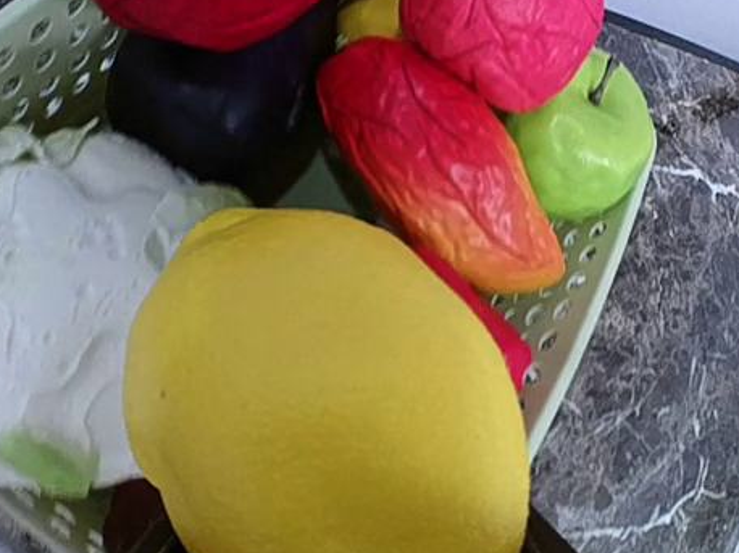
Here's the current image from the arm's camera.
Q1. What's the textured red fruit located at (x=431, y=150)'s width?
(1) 1.3 centimeters (2) 4.8 centimeters (3) 2.5 centimeters
A1. (2)

Q2. how long the textured red fruit located at (x=431, y=150) is?
(1) 7.0 centimeters (2) 10.7 centimeters
A2. (2)

Q3. Give me the depth of the textured red fruit located at (x=431, y=150).
(1) 17.0 centimeters (2) 10.9 centimeters
A3. (1)

Q4. Report the depth value at the yellow fruit located at (x=326, y=432).
(1) 6.5 centimeters (2) 3.0 centimeters
A4. (1)

